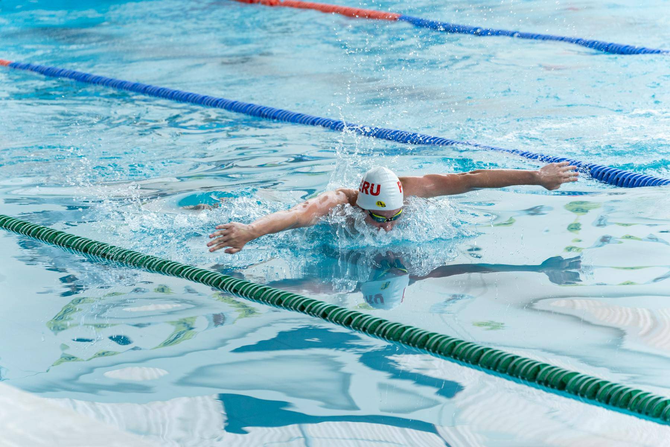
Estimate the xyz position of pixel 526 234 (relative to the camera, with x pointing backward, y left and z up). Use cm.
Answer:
(-850, -115, -7)

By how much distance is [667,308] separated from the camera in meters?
6.37

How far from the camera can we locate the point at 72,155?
40.2 feet

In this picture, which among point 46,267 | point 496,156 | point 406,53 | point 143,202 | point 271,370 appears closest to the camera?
point 271,370

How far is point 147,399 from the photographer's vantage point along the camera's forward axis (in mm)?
5352

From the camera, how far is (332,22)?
23312 millimetres

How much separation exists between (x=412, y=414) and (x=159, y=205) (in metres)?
4.93

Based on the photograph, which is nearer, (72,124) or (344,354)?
(344,354)

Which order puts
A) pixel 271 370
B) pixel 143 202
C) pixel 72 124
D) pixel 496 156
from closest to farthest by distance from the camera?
pixel 271 370 → pixel 143 202 → pixel 496 156 → pixel 72 124

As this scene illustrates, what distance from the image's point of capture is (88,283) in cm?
734

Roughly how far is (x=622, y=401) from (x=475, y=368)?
0.75m

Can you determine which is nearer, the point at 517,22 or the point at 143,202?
the point at 143,202

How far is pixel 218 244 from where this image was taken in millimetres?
6691

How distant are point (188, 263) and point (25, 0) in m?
21.1

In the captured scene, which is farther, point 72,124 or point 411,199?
point 72,124

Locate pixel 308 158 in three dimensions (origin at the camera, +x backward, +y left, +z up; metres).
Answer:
(-11.95, 0.23, 0.55)

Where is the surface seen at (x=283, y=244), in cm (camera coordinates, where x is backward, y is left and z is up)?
(-837, 30, -12)

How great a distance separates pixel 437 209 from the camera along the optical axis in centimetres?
881

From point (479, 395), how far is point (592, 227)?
358 centimetres

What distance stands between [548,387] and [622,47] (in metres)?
13.0

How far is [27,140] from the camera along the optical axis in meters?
13.2

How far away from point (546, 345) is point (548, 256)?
2046 mm

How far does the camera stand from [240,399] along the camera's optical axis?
5.32 meters
